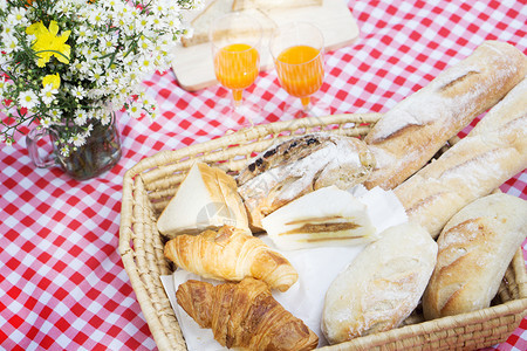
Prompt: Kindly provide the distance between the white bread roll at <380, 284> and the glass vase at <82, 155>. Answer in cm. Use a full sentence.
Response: From the white bread roll at <380, 284> to the glass vase at <82, 155> it is 43.6 cm.

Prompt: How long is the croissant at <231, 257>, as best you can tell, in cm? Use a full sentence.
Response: The estimate for the length of the croissant at <231, 257> is 15.0 cm.

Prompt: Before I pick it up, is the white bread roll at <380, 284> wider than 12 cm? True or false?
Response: false

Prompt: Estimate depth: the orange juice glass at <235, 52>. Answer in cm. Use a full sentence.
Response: The camera is separated from the orange juice glass at <235, 52> by 123.6 cm.

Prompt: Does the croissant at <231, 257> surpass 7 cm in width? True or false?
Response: false

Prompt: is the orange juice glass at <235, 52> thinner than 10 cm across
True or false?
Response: true

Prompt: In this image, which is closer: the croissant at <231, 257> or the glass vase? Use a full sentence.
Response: Depth-wise, of the croissant at <231, 257> and the glass vase, the nearer is the croissant.

